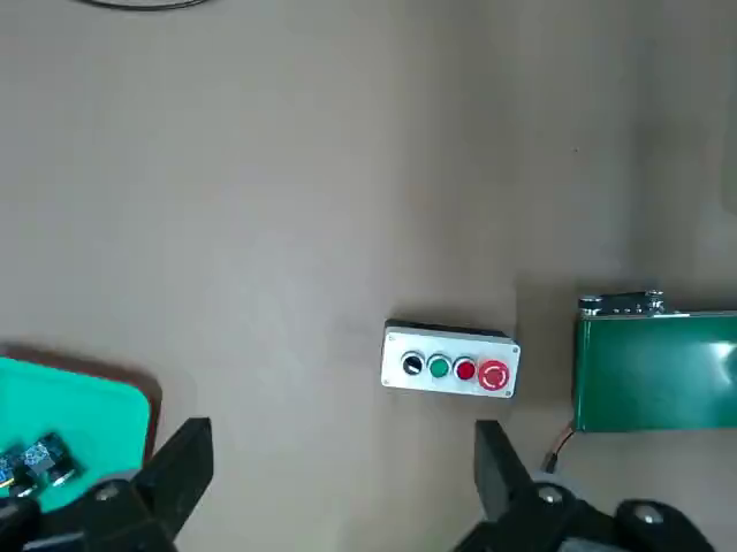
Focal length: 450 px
Pretend the robot grabs the green button at (439, 365) and brings it to the green tray at (100, 416). Does the gripper carry it left or right in the frame?
A) left B) right
Answer: A
Is the red button at (492, 373) narrower than 2 inches or not?
A) No B) Yes
Answer: B
To get to the red button at (492, 373), must the green tray at (100, 416) move right or left in the picture?
A) left B) right
Answer: B
